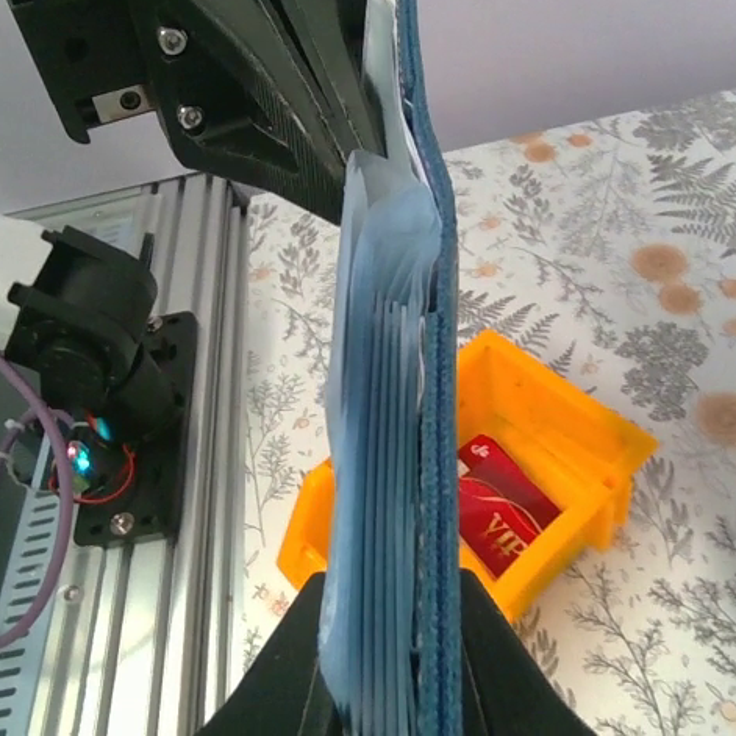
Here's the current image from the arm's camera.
Fingertips to the red card near (x=507, y=508), what's the distance? (Unit: centimetres) Roughly is fine. Number only.
=> 30
